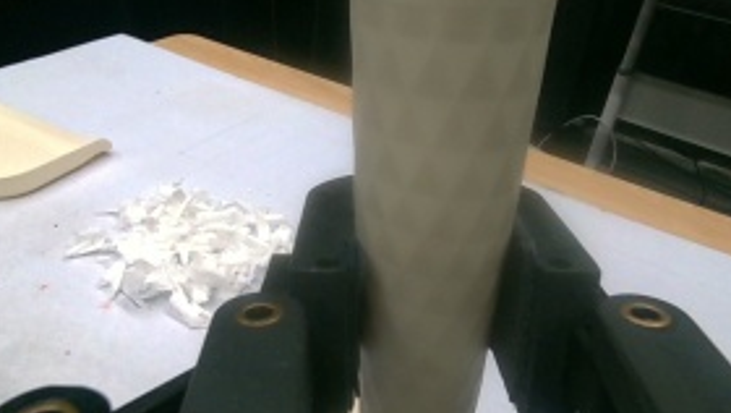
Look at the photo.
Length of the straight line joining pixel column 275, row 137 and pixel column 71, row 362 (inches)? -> 10.7 in
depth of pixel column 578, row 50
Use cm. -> That's 168.9 cm.
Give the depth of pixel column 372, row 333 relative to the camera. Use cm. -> Close to 9.0 cm.
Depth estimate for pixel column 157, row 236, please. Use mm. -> Pixel column 157, row 236 sits about 387 mm away.
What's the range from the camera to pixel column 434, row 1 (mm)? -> The depth is 61 mm.
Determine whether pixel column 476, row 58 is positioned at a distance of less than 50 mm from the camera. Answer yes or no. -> No.
